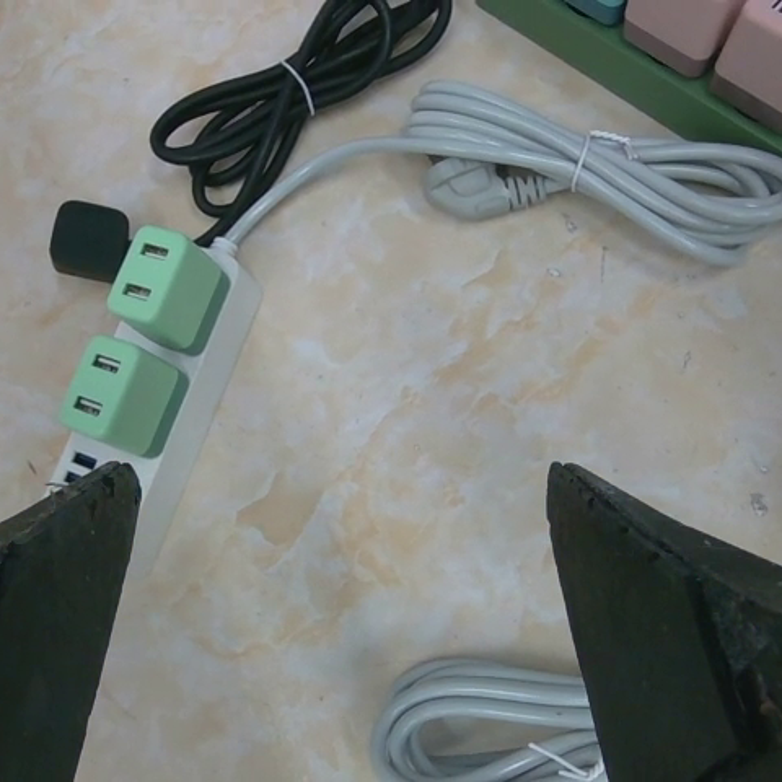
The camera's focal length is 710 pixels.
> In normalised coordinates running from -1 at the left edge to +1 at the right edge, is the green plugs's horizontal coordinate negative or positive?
negative
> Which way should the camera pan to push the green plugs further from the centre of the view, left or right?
right
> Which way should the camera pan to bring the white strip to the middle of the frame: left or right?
left
